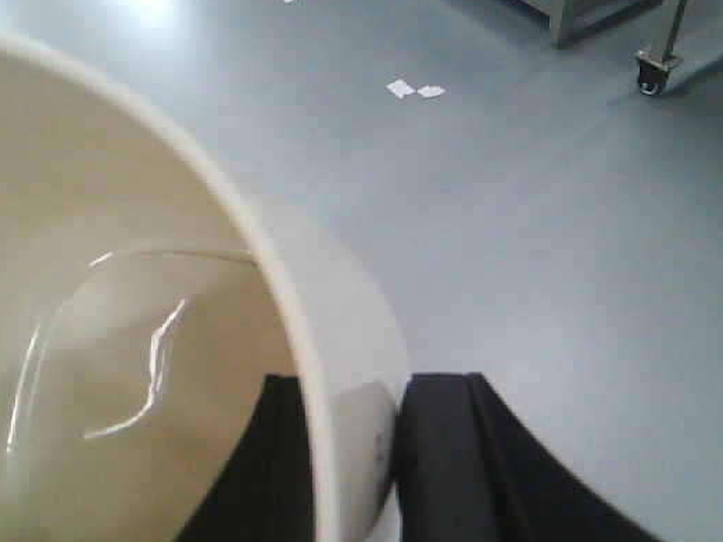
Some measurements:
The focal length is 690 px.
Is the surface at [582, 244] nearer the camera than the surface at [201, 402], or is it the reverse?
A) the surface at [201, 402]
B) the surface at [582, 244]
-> A
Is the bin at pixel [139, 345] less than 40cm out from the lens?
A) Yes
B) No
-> A
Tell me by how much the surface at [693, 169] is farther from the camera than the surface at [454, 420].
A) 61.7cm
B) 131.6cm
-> B
